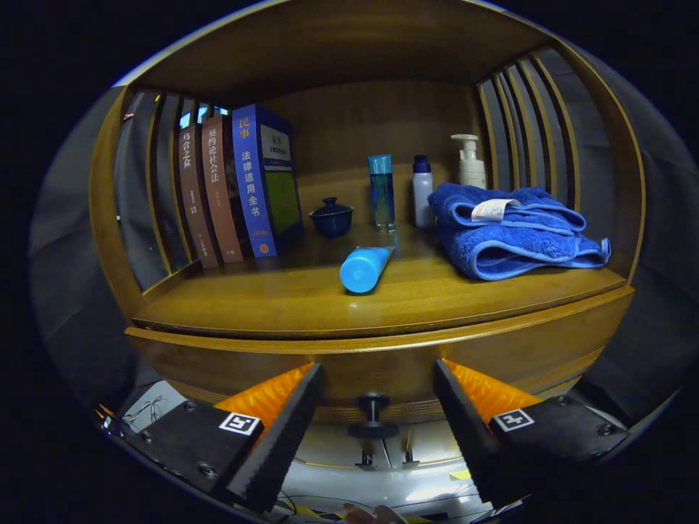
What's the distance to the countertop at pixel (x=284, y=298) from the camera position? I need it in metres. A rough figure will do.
0.20
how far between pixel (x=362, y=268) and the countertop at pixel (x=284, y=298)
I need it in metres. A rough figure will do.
0.07
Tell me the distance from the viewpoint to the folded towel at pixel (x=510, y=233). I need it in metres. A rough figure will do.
0.16
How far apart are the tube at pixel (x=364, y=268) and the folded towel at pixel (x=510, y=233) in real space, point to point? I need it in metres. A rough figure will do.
0.13
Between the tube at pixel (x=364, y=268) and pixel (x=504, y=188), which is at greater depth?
pixel (x=504, y=188)
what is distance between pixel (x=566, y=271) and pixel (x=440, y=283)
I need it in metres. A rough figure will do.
0.13
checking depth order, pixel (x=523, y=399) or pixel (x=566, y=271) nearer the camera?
pixel (x=523, y=399)
